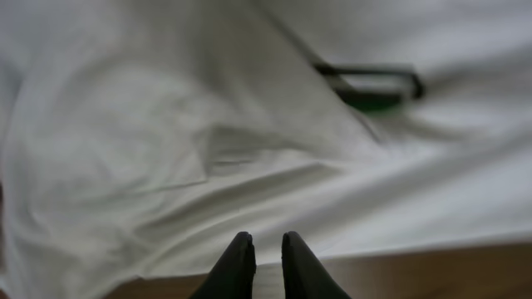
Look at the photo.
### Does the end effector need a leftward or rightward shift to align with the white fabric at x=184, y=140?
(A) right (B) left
B

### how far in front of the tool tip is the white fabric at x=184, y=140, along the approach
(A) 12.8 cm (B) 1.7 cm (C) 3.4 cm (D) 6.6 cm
D

